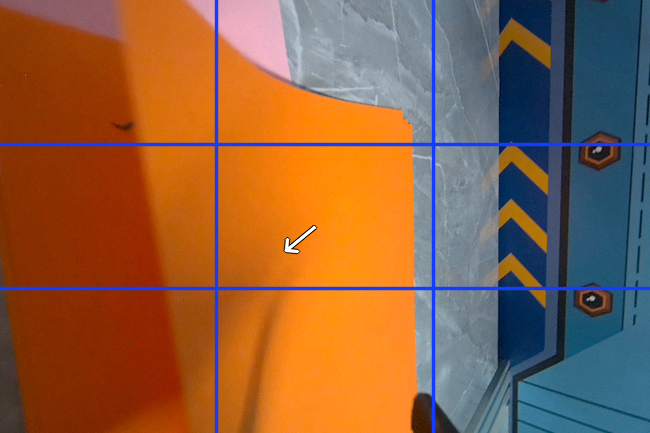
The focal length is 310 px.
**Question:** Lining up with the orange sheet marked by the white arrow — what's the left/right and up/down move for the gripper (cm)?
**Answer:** 2.4 cm left and 1.5 cm up

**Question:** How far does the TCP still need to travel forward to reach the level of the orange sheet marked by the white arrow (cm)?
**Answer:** 6.6 cm

